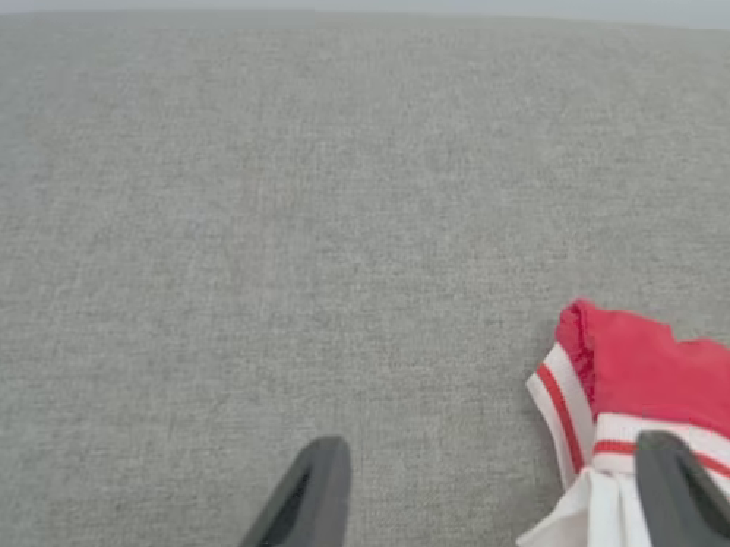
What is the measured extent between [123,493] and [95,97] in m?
0.20

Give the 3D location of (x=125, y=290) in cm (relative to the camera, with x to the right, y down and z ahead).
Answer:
(-7.8, 0.6, 25.9)

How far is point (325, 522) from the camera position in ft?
0.28

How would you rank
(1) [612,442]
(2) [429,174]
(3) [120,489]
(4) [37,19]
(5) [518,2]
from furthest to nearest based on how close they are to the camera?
(5) [518,2] → (4) [37,19] → (2) [429,174] → (3) [120,489] → (1) [612,442]

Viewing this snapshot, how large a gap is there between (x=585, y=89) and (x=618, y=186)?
0.07m

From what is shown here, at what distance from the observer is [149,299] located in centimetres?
25.5

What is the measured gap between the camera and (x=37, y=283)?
26.7 centimetres

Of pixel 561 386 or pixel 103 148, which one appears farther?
pixel 103 148

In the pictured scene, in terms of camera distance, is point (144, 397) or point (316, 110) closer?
point (144, 397)

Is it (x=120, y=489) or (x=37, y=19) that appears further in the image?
(x=37, y=19)

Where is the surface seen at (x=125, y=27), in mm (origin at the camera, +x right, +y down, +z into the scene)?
(-114, -120, 391)

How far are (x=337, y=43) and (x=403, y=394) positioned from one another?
8.47 inches

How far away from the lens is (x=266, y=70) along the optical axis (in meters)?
0.35

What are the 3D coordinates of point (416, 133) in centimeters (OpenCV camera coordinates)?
(2.2, -5.8, 30.8)

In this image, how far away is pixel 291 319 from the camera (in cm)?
24.2

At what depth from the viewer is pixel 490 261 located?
252 millimetres

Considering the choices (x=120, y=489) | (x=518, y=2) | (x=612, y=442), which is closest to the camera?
(x=612, y=442)

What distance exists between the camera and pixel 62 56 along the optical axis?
37.7cm

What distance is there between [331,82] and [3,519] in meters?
0.22

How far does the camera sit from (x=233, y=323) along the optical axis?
0.24 m

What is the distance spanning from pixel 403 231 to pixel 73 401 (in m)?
0.12

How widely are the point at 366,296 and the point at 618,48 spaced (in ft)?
0.67

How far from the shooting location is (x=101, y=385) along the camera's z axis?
233mm
